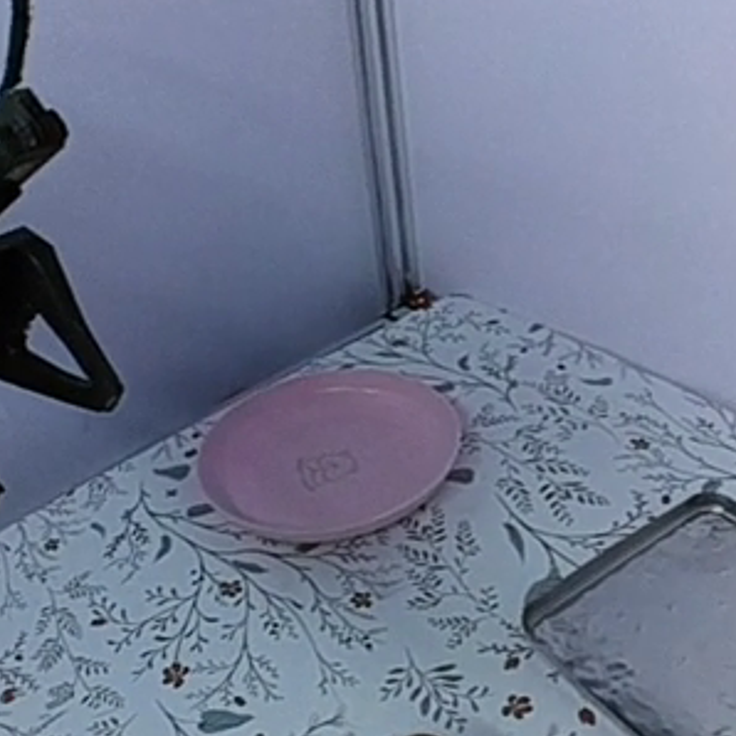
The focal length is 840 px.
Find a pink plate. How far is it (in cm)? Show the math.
Pixel: (327, 455)
Edge pixels: (205, 486), (461, 422)
Apparent span = √((461 − 205)² + (486 − 422)²) = 264 px
True span ≈ 19.7 cm
Depth = focal length × true span ÷ apparent span = 840 × 19.7 ÷ 264 = 62.7 cm
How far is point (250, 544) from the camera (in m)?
0.575
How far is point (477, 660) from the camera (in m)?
0.481
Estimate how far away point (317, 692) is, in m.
0.473
